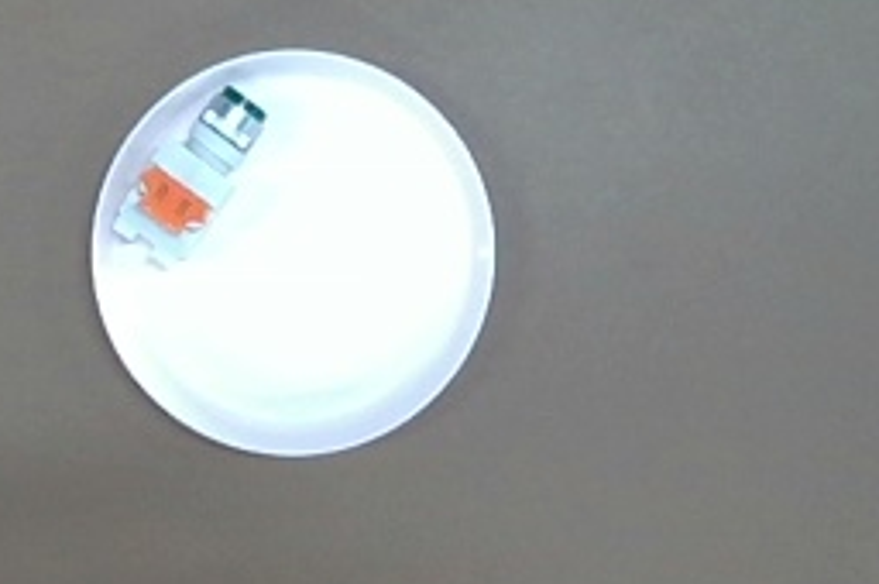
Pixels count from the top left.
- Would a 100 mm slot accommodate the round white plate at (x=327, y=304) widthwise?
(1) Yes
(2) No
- (2) No
